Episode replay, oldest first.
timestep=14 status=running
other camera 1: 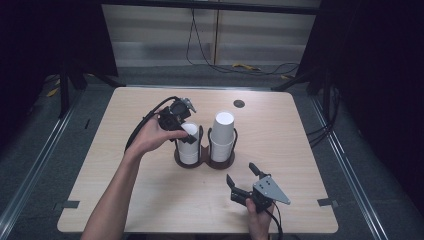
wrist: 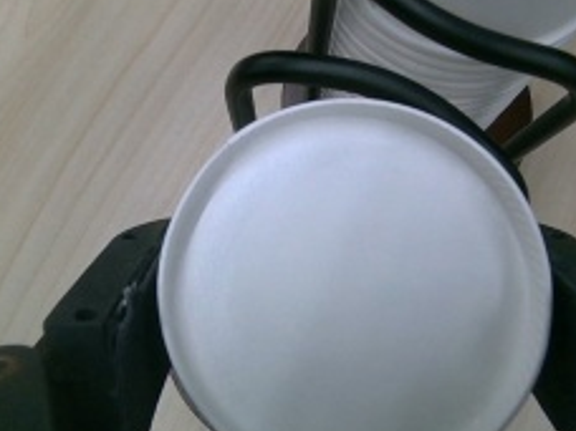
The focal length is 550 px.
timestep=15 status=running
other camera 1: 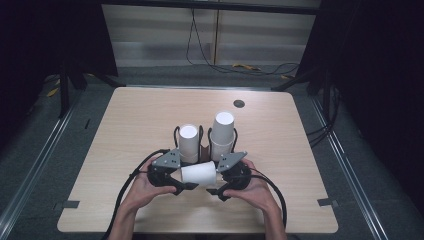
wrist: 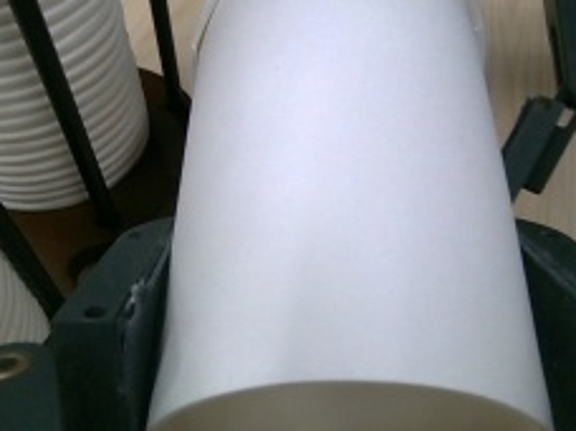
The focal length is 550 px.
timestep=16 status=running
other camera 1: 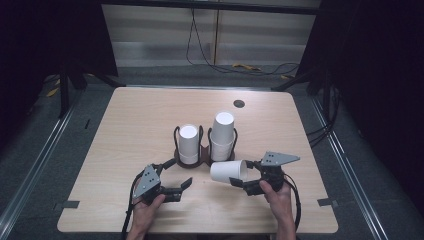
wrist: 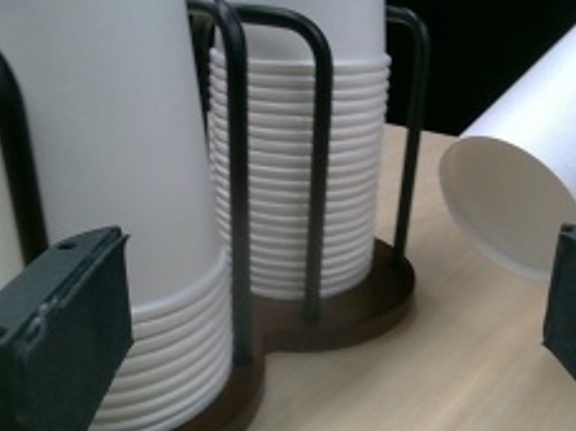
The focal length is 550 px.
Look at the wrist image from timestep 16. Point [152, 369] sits 154 millimetres from the camera.
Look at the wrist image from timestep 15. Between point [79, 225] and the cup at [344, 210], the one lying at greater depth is point [79, 225].
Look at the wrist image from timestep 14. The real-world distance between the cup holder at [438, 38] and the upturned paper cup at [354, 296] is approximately 62 millimetres.
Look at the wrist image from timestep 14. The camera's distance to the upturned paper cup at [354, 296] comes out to 77 millimetres.
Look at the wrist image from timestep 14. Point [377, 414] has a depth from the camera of 74 millimetres.
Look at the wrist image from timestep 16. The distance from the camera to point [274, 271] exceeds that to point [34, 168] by 111 millimetres.
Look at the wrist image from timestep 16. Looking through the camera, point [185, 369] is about 162 millimetres away.
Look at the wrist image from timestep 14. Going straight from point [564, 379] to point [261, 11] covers 217 millimetres.
